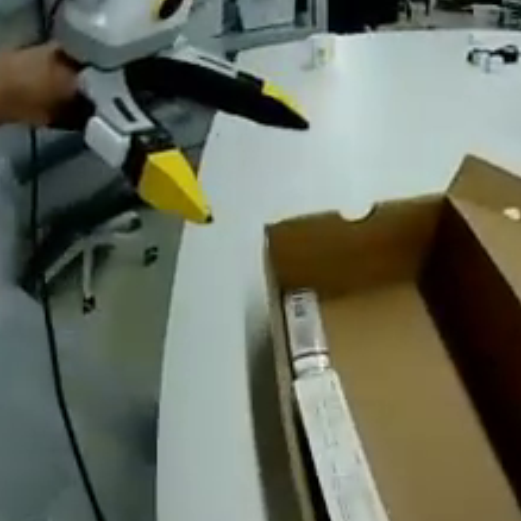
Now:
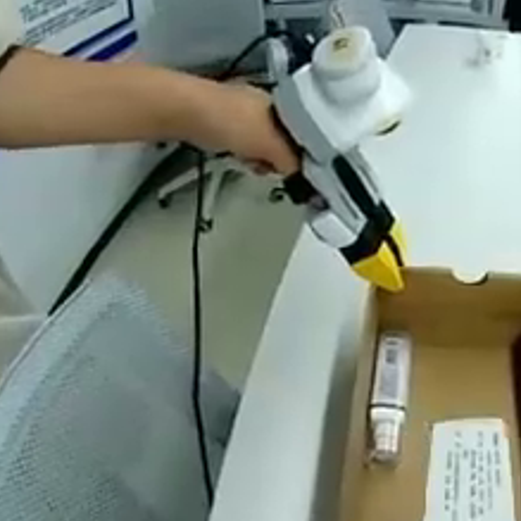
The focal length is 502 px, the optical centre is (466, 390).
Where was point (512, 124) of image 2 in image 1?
[360, 106]
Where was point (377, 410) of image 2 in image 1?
[299, 361]
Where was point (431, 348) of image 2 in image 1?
[339, 298]
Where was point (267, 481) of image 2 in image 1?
[207, 471]
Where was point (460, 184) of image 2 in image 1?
[324, 164]
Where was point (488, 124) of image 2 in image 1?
[338, 111]
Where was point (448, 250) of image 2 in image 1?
hidden
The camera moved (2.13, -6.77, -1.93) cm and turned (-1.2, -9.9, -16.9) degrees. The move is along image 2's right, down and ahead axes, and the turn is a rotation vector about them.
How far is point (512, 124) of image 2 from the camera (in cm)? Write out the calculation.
Same point in image 1: (360, 106)
Lens distortion: too large to triangulate
Depth by eye ≈ 79.7 cm
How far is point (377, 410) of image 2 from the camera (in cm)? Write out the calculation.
Same point in image 1: (299, 361)
Lens distortion: too large to triangulate
Depth by eye ≈ 37.9 cm
